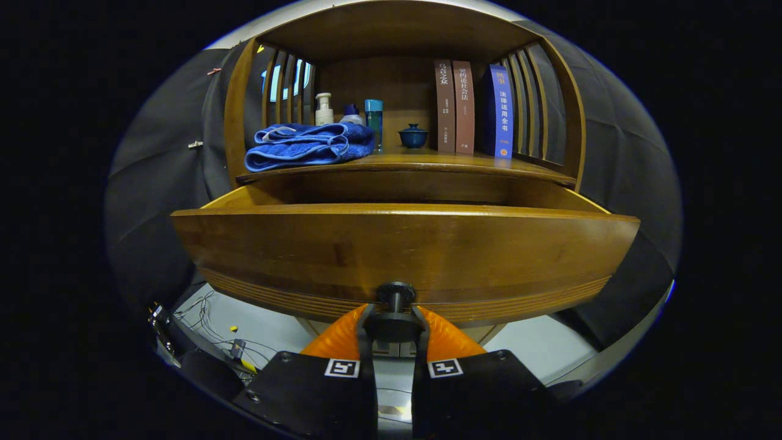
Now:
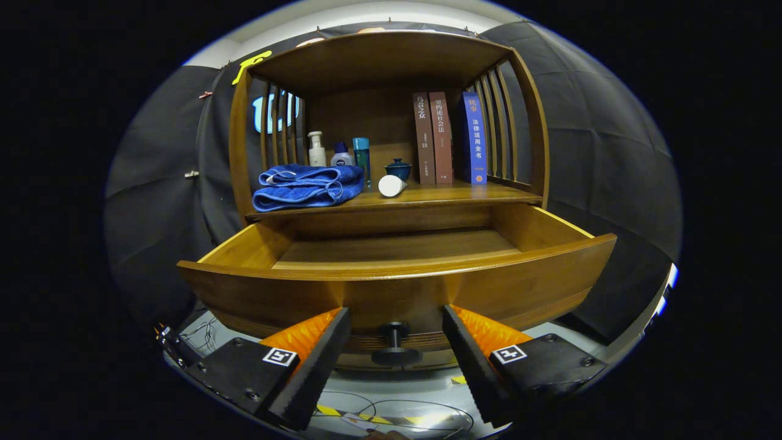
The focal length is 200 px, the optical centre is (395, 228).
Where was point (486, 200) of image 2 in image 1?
[510, 172]
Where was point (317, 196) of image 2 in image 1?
[317, 152]
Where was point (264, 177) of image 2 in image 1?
[260, 135]
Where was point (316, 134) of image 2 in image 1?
[325, 96]
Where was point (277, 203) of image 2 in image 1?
[272, 162]
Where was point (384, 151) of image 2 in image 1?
[399, 117]
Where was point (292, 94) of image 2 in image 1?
[301, 60]
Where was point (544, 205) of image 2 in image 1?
[576, 187]
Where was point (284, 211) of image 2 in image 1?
[279, 169]
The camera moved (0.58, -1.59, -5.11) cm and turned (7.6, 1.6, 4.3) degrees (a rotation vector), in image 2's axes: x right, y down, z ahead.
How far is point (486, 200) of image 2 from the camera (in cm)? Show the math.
In image 1: (510, 172)
Lens distortion: too large to triangulate
Depth by eye ≈ 27.9 cm
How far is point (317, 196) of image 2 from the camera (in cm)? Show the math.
In image 1: (317, 152)
Lens distortion: too large to triangulate
Depth by eye ≈ 29.1 cm
